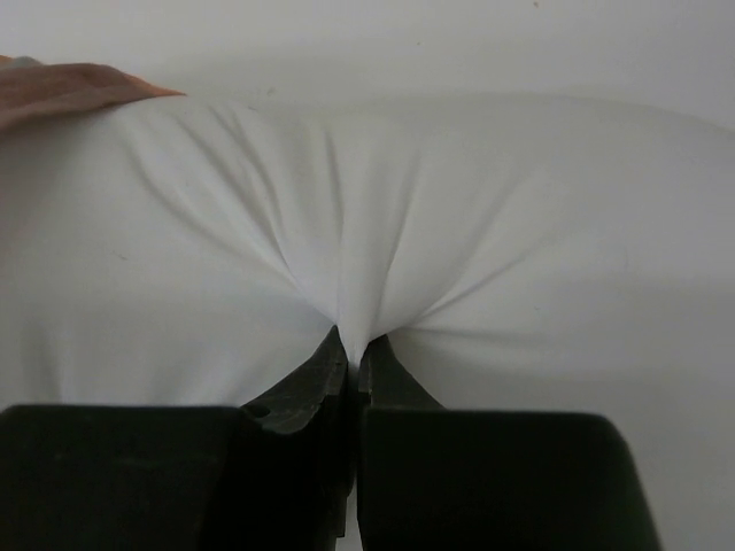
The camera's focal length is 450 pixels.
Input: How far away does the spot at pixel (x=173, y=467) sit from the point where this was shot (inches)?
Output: ~1.2 inches
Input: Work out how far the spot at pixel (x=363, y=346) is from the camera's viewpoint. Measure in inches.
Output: ~4.5 inches
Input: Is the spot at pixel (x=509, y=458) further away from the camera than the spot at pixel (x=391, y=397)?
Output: no
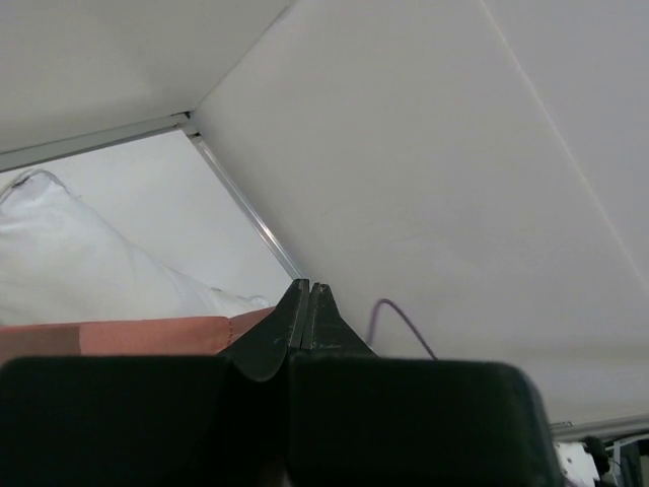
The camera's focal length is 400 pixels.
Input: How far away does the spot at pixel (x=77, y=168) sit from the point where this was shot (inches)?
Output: ~23.3 inches
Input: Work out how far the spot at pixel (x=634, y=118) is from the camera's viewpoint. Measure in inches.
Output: ~22.7 inches
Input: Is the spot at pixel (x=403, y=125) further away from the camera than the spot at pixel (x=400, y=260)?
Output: no
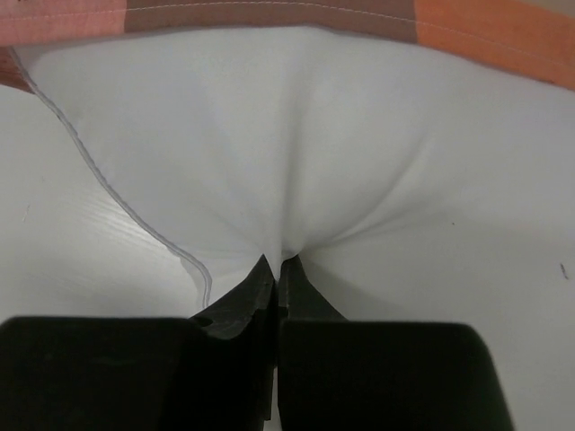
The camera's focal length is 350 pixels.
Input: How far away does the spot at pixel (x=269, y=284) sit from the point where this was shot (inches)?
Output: ~4.0 inches
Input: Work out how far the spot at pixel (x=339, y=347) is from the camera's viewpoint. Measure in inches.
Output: ~1.2 inches
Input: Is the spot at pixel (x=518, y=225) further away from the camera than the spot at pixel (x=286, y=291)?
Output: yes
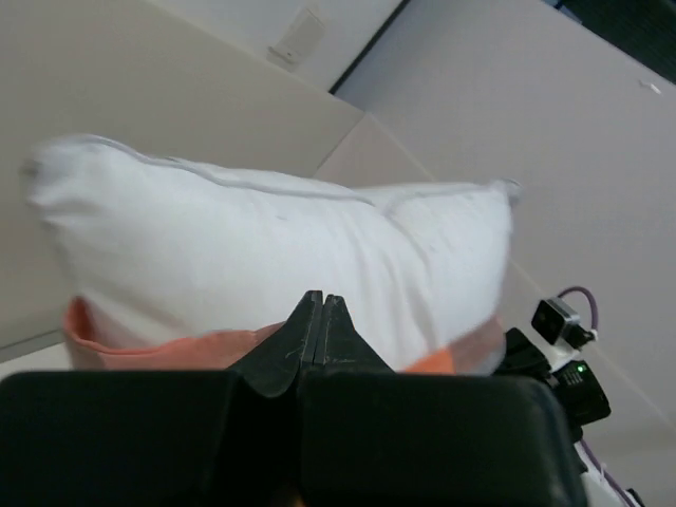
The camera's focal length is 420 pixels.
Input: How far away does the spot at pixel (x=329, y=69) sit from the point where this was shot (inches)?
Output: ~28.5 inches
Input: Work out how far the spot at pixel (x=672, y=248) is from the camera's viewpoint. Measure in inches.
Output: ~28.7 inches
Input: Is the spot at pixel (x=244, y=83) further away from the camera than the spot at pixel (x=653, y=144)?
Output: no
